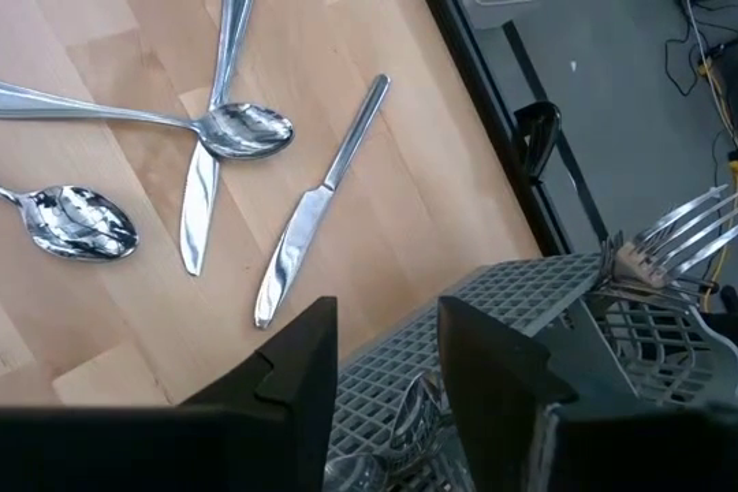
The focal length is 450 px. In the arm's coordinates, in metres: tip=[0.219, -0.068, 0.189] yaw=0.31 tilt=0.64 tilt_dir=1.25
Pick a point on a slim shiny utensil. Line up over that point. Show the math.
Slim shiny utensil: at (297, 238)
Where the gripper would land: (242, 310)
Gap right in the image ≈ 0.036 m
Gap up in the image ≈ 0.049 m
Image right, in the arm's axes = (cos(yaw), sin(yaw)) = (cos(0.31), sin(0.31)) = (0.952, 0.305)
Image up, in the arm's axes = (-sin(yaw), cos(yaw)) = (-0.305, 0.952)
Move = gap right × image right + gap up × image up = 0.036 × (0.952, 0.305) + 0.049 × (-0.305, 0.952) = (0.019, 0.058) m
Target = tip + move = (0.219, -0.068) + (0.019, 0.058) = (0.238, -0.010) m
Distance to move = √(0.019² + 0.058²) = 0.061 m
Already lined up (within 0.02 m)? 0.061 ≥ 0.02, so no
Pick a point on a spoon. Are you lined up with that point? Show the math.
Spoon: at (245, 131)
Where the gripper would land: (242, 310)
Gap right in the image ≈ -0.007 m
Gap up in the image ≈ 0.113 m
Image right, in the arm's axes = (cos(yaw), sin(yaw)) = (cos(0.31), sin(0.31)) = (0.952, 0.305)
Image up, in the arm's axes = (-sin(yaw), cos(yaw)) = (-0.305, 0.952)
Move = gap right × image right + gap up × image up = -0.007 × (0.952, 0.305) + 0.113 × (-0.305, 0.952) = (-0.041, 0.105) m
Target = tip + move = (0.219, -0.068) + (-0.041, 0.105) = (0.178, 0.037) m
Distance to move = √((-0.041)² + 0.105²) = 0.113 m
Lined up (within 0.02 m)? 0.113 ≥ 0.02, so no
